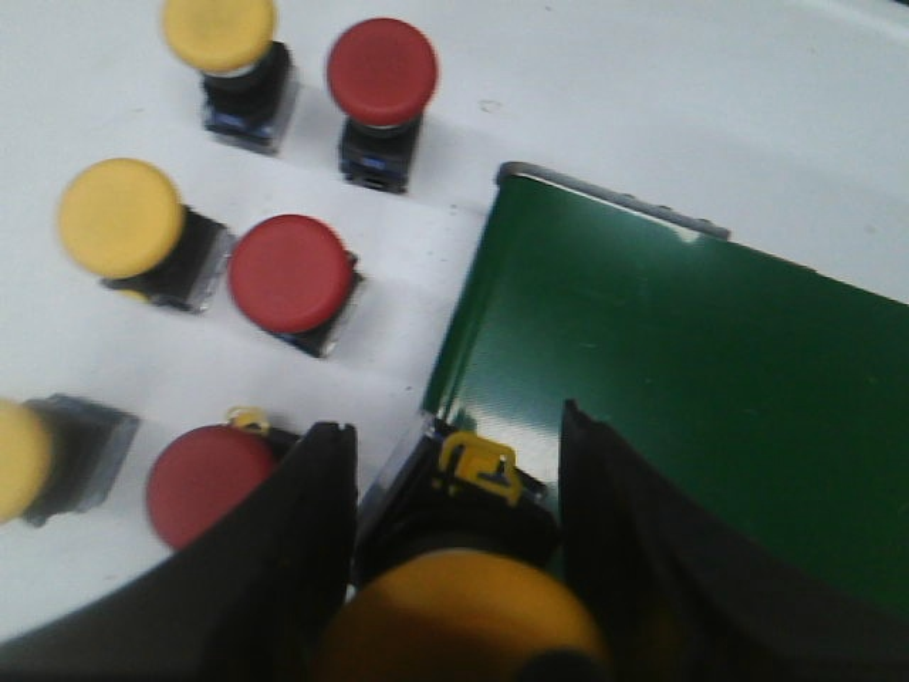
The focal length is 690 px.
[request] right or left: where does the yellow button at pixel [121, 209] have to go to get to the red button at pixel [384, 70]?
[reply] Right.
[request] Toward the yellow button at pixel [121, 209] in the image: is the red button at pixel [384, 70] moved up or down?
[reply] Down.
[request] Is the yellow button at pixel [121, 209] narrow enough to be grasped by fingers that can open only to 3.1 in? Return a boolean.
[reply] True
